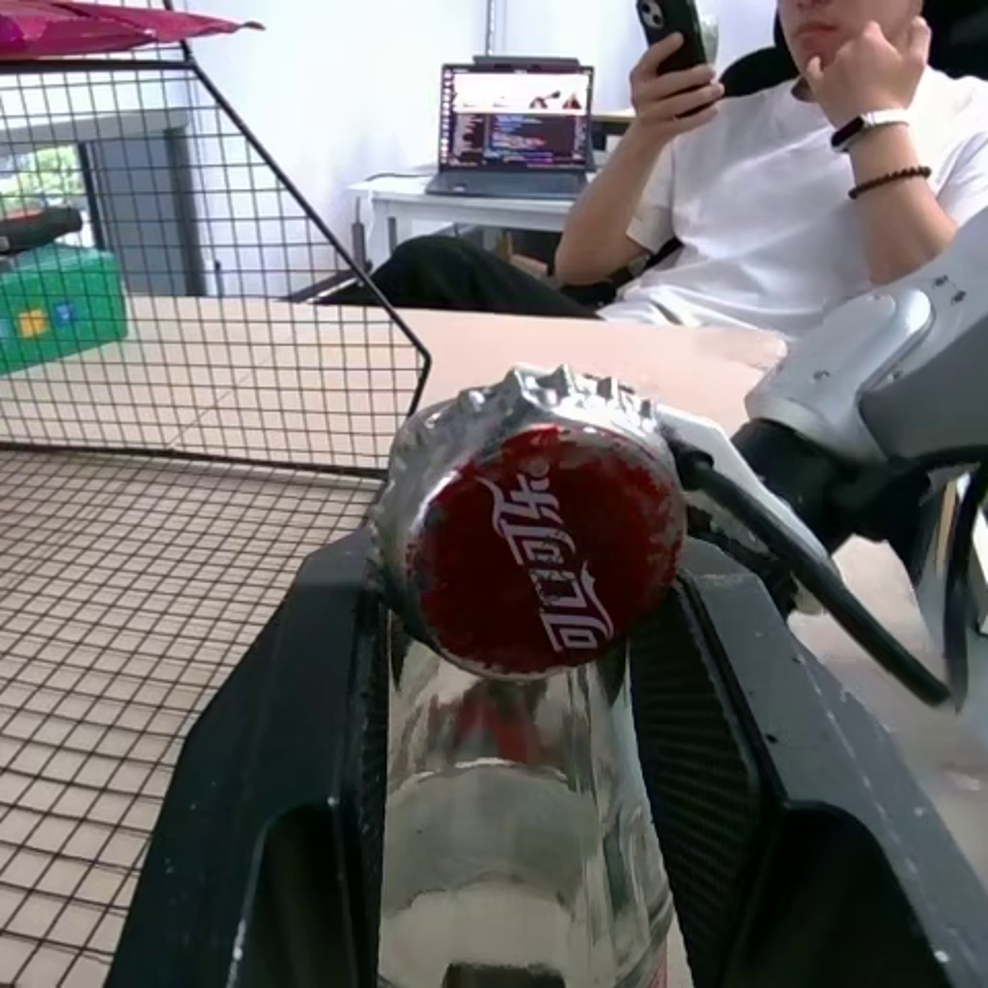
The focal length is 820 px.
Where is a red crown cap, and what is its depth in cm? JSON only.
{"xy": [536, 538], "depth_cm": 7.1}
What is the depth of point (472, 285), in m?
0.873
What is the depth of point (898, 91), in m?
0.776
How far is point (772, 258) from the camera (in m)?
0.910
